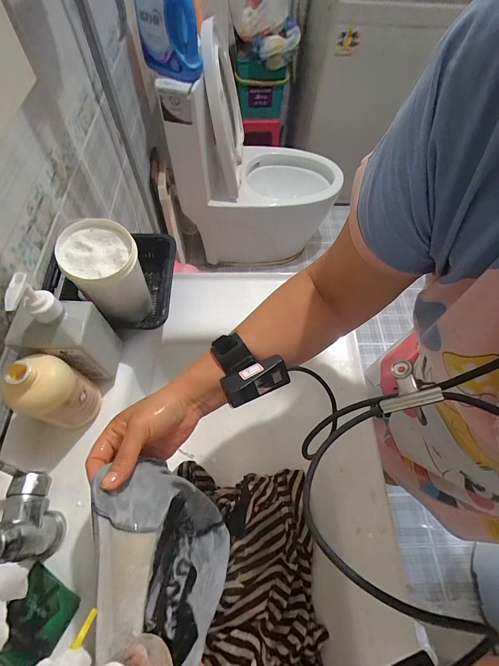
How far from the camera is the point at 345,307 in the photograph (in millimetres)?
347

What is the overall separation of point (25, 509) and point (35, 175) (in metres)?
0.45

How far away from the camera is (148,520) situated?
28.9 centimetres

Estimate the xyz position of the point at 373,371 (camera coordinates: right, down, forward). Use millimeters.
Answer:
(276, 86, 682)

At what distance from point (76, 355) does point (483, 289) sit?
416 millimetres

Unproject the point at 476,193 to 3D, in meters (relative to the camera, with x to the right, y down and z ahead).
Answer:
(0.138, -0.084, 0.185)

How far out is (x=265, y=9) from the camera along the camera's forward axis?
42.41 inches

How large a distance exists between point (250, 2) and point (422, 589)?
6.550 feet

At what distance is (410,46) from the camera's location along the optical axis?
3.471ft

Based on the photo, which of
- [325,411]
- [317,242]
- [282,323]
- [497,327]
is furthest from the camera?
[317,242]

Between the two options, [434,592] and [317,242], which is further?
[317,242]

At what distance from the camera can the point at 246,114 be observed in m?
1.37

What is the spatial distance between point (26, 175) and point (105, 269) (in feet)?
0.65

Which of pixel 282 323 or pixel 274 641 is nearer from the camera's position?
pixel 282 323

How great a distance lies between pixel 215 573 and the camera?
373 millimetres

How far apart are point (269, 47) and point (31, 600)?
162.8cm

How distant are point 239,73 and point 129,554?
5.111 ft

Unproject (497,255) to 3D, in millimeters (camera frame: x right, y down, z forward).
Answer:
(159, -50, 196)

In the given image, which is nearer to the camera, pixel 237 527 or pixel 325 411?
pixel 237 527

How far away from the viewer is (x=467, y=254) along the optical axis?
0.21m

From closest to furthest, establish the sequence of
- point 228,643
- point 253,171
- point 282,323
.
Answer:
point 282,323 < point 228,643 < point 253,171

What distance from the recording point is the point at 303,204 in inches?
47.30

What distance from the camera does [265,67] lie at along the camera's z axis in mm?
1207
